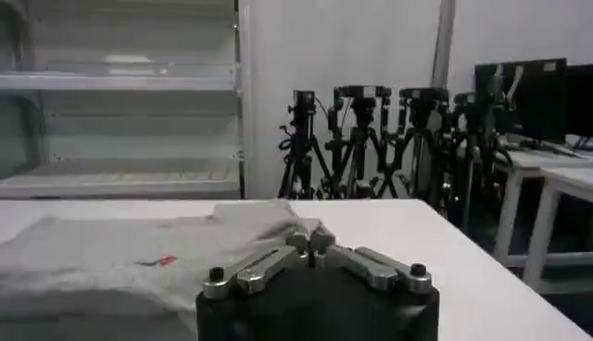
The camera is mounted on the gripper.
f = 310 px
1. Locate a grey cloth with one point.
column 139, row 255
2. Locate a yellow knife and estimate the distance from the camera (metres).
not visible
